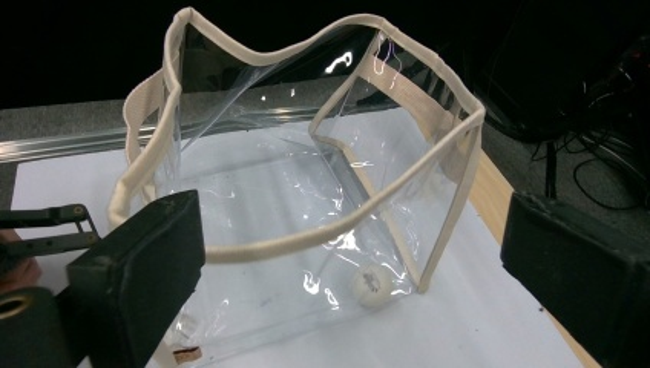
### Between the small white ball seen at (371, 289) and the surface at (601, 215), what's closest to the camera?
The small white ball seen at (371, 289).

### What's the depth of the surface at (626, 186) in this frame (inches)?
Estimated at 53.5in.

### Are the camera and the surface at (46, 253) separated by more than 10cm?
Yes

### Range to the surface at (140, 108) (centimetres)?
Depth: 23.7cm.

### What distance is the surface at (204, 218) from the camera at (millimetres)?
363mm or so.

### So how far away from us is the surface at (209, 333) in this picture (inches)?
11.6in, roughly.

